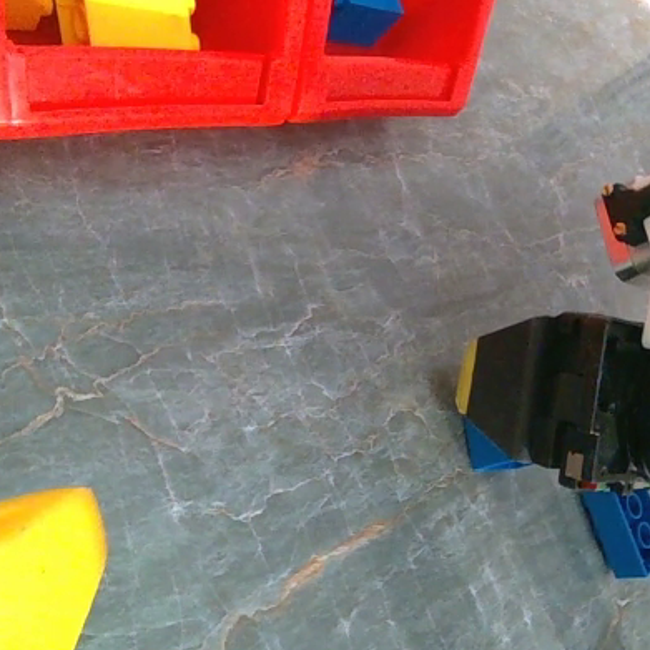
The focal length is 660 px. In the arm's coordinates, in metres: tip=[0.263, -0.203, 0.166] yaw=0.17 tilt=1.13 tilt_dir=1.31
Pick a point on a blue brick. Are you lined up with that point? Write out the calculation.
Blue brick: pixel (625, 524)
Spot straight below the gripper: (85, 582)
Offset right in the picture ~ 0.249 m
Offset up in the picture ~ 0.036 m
Picture right, in the arm's axes = (cos(yaw), sin(yaw)) = (cos(0.17), sin(0.17)) = (0.986, 0.169)
Picture up, in the arm's axes = (-sin(yaw), cos(yaw)) = (-0.169, 0.986)
Move = offset right * picture right + offset up * picture up = 0.249 * (0.986, 0.169) + 0.036 * (-0.169, 0.986) = (0.239, 0.078) m
New position = tip + move = (0.263, -0.203) + (0.239, 0.078) = (0.502, -0.125) m
Length of the move = sqrt(0.239**2 + 0.078**2) = 0.251 m
Lined up (within 0.02 m)? 0.251 >= 0.02, so no
